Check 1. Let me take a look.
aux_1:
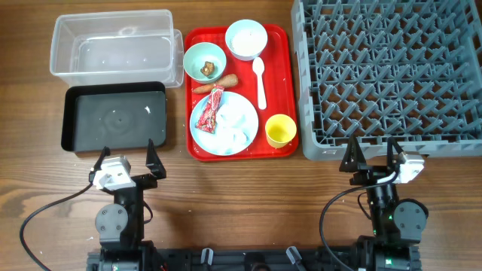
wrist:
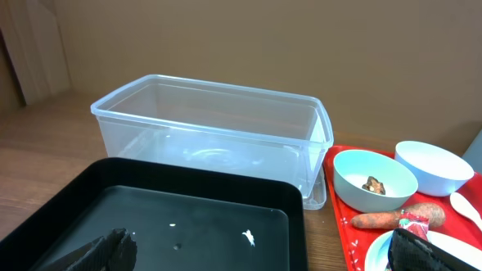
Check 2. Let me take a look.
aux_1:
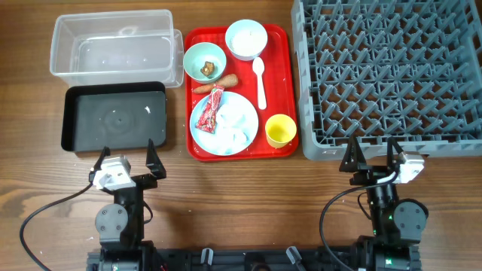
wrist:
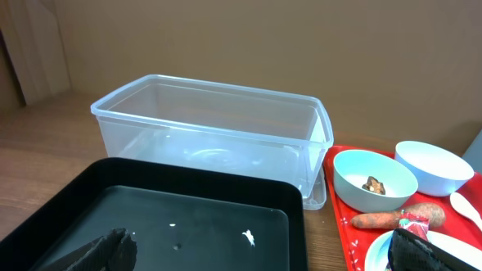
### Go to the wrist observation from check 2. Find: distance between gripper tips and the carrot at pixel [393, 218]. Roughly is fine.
302 millimetres

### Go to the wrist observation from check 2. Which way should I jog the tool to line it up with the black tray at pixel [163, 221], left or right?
left

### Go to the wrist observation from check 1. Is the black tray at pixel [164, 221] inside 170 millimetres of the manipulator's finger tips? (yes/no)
no

